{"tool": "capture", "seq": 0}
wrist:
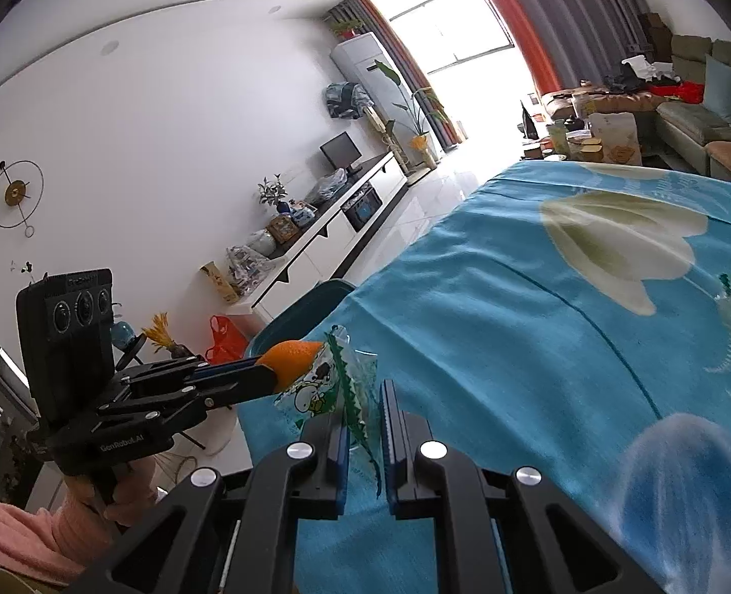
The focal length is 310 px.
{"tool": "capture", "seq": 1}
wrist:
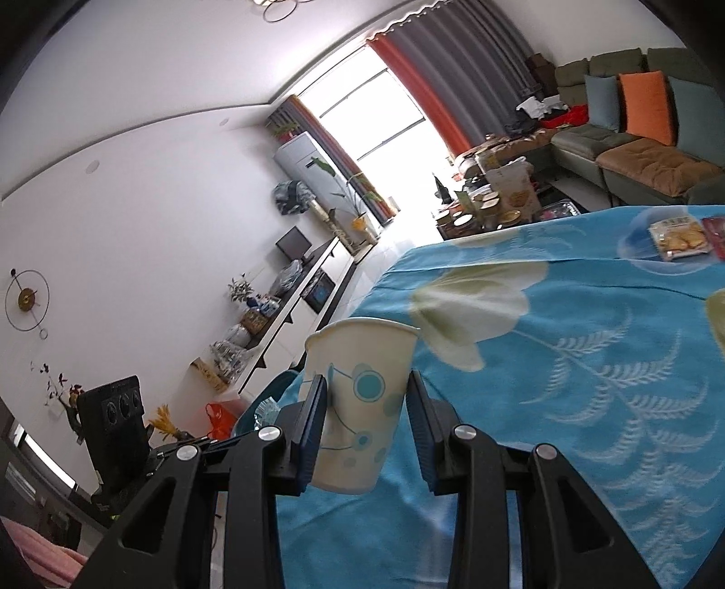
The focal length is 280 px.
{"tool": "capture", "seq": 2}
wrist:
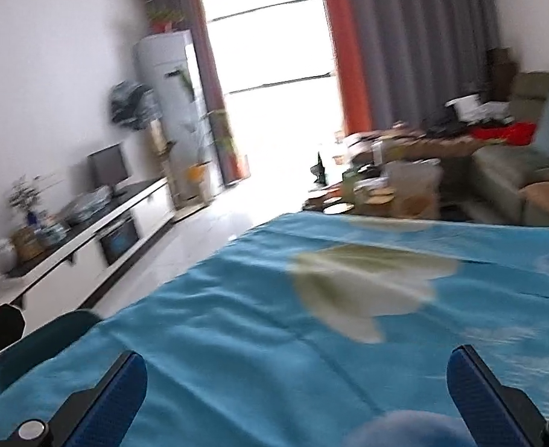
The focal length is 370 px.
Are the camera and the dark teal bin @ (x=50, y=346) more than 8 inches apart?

Yes.

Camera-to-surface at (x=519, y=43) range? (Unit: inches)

About 99.9 inches.

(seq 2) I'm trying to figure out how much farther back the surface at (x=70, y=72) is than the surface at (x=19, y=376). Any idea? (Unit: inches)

About 76.3 inches.

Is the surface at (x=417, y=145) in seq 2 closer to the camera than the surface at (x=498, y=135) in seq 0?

Yes.

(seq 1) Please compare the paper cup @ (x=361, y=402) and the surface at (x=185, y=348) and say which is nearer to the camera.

The paper cup @ (x=361, y=402).

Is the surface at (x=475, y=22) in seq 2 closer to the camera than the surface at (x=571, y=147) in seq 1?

No.

